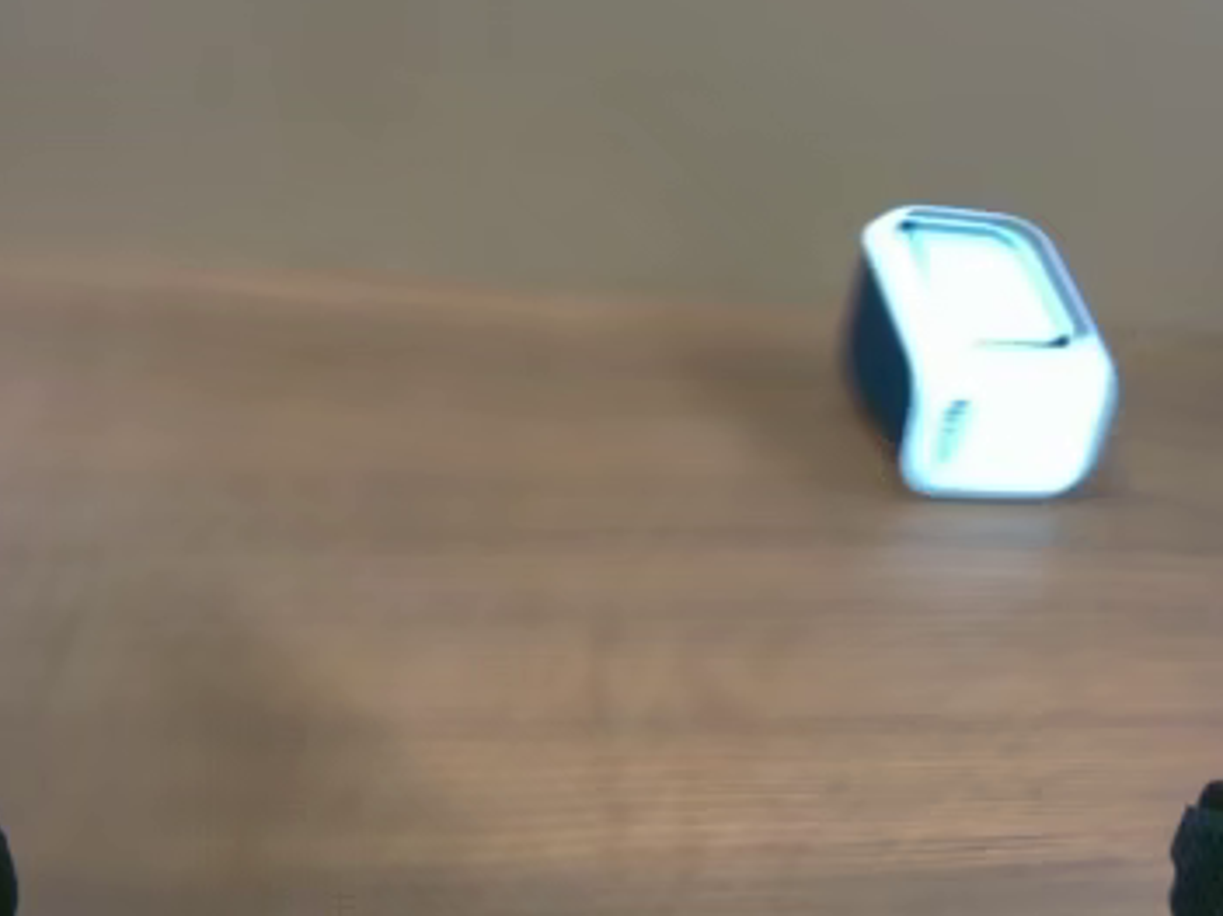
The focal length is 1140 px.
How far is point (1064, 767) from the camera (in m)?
0.360
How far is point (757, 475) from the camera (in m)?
0.488
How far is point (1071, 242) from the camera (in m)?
0.656
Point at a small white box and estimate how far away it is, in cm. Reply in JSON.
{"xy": [980, 363], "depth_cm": 47.4}
